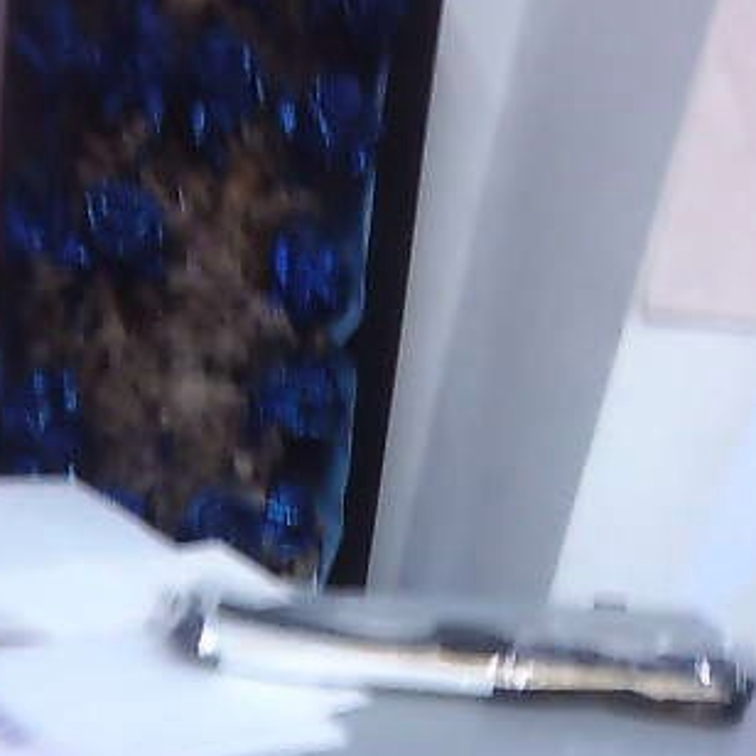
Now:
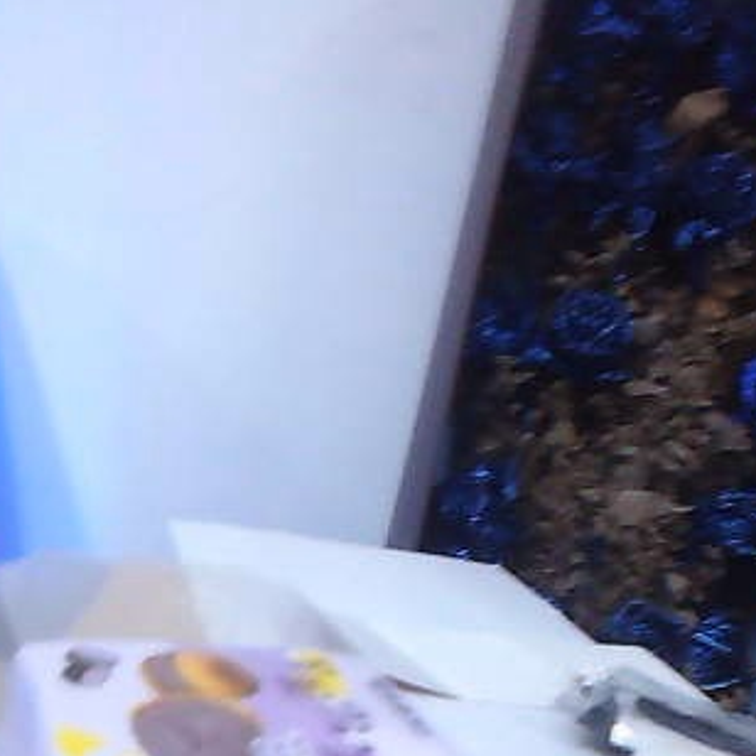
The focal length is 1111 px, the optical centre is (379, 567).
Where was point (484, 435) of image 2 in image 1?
[35, 339]
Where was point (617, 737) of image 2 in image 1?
[204, 649]
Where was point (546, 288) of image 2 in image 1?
[71, 181]
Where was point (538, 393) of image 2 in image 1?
[83, 292]
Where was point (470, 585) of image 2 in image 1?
[47, 509]
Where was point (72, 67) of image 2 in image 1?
out of view
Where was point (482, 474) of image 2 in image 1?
[40, 382]
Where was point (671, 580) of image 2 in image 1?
[238, 465]
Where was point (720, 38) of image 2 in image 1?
out of view
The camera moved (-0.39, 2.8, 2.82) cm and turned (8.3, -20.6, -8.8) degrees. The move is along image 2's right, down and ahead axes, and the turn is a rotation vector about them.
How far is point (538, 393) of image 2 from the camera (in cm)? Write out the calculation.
Same point in image 1: (83, 292)
Lens distortion: small
Corrected for the turn = (83, 292) rotated by (-8.3, 20.6, 8.8) degrees = (522, 454)
Disparity in y = 454 - 393 = 61 px
Pixels from centre = 454 - 567 = -113 px
Depth = (focal length * move down - pixels from centre * move ahead) / disparity = (1111 * 2.8 - (-113) * 2.82) / 61 = (3110.8 - (-318.66)) / 61 = 3429.46 / 61 = 56.2 cm
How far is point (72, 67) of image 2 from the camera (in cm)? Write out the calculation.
Same point in image 1: out of view, so can't triangulate
Depth: about 62.4 cm
